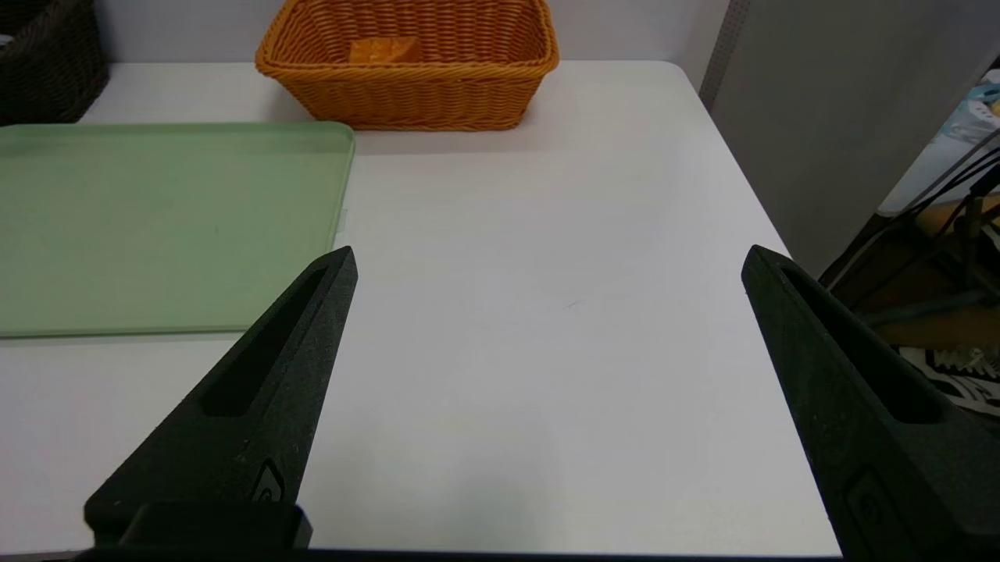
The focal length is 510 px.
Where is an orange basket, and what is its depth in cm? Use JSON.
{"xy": [463, 90], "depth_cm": 50.0}
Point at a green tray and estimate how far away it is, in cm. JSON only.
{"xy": [168, 219], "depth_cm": 44.8}
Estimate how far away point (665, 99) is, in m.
0.62
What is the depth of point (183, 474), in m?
0.06
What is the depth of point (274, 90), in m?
0.60
